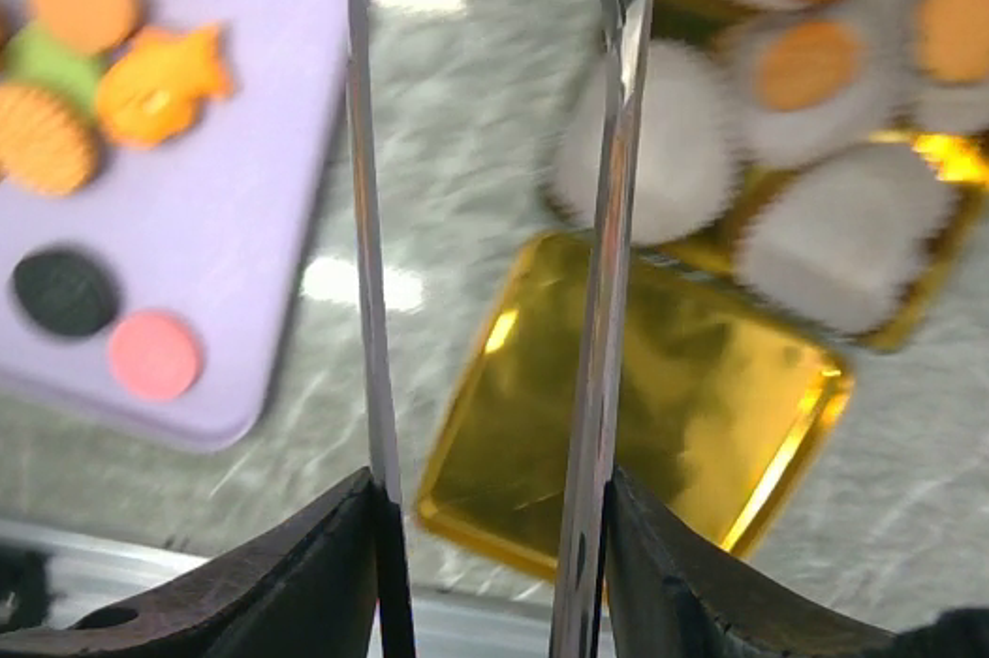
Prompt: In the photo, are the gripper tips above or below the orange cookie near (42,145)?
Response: below

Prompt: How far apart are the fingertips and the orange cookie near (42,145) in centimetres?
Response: 29.5 cm

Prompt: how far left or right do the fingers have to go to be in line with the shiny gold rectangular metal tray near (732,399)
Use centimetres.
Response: right: 11.2 cm

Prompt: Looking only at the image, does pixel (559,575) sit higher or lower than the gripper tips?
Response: lower

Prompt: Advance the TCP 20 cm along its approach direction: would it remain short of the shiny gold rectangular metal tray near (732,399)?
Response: no

